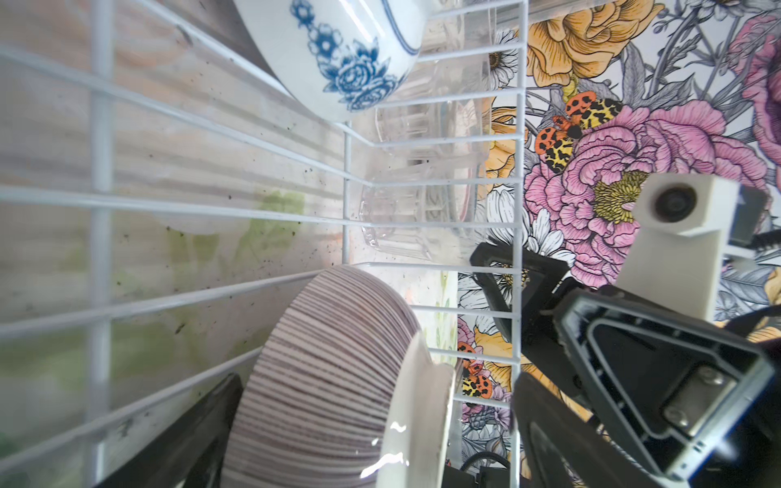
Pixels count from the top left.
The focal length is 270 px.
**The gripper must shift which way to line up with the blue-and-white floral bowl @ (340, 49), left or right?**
Left, judging by the image.

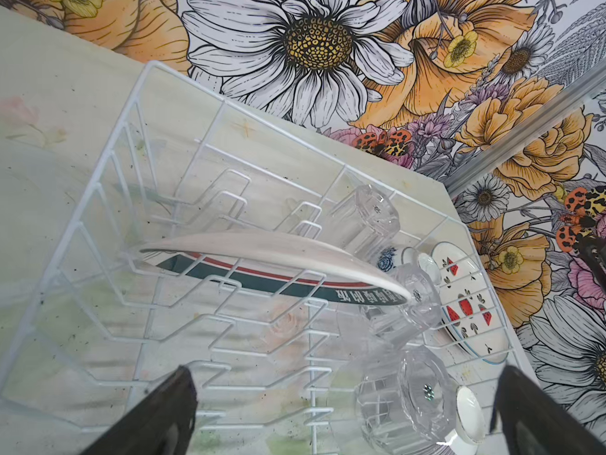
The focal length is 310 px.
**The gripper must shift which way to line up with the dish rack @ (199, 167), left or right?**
Left, judging by the image.

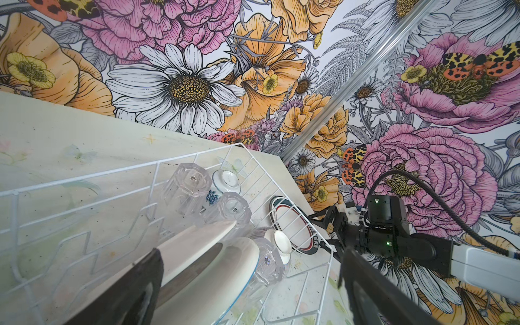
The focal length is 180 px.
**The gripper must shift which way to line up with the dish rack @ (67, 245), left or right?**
Left, judging by the image.

